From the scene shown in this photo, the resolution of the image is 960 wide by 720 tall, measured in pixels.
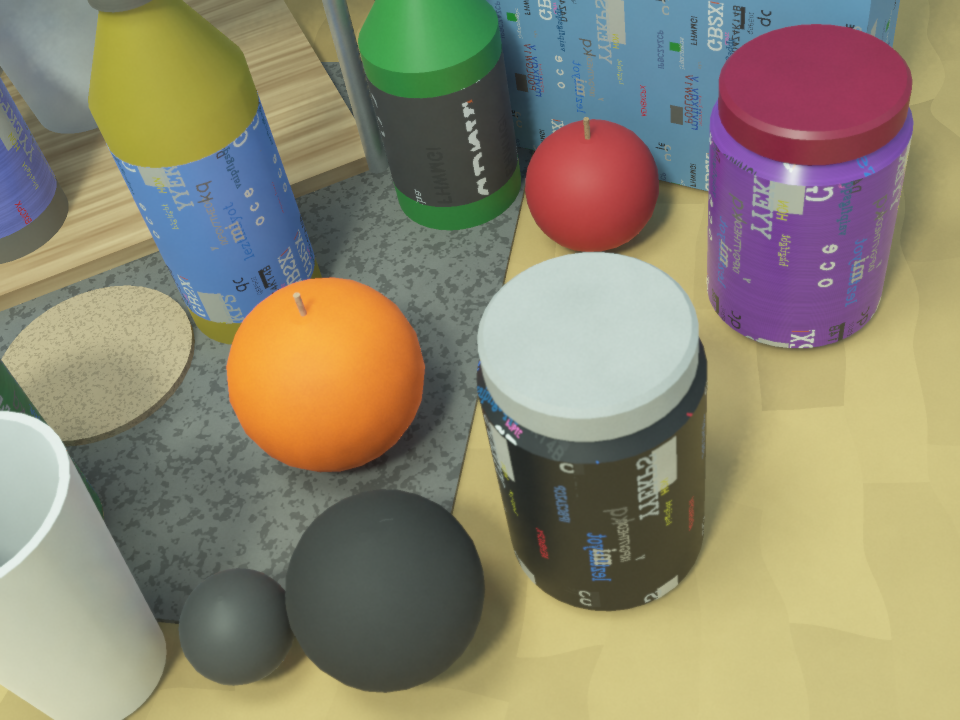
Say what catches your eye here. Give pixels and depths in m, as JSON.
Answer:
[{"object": "coaster", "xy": [102, 360], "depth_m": 0.508}, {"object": "jar", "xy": [597, 426], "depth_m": 0.318}]

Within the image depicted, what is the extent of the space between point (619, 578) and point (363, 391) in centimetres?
11.3

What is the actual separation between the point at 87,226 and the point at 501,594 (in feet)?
0.971

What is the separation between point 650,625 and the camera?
396 millimetres

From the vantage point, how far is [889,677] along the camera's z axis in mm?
373

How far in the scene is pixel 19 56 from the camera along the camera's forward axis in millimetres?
572

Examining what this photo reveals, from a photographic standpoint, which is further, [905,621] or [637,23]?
[637,23]

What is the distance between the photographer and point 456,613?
356 millimetres

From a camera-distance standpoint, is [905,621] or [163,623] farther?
[163,623]

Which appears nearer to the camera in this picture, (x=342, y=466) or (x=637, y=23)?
(x=342, y=466)

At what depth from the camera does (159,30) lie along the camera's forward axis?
40.5cm

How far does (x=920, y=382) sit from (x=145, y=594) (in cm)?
31.3

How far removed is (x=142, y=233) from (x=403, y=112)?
6.09 inches

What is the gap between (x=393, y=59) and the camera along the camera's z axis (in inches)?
18.54

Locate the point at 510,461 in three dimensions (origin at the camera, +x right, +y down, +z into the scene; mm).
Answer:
(9, 31, 347)

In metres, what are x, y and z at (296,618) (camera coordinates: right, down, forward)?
(-0.059, 0.083, 0.360)

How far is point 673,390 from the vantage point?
1.053 ft

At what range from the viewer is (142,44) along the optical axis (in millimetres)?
404
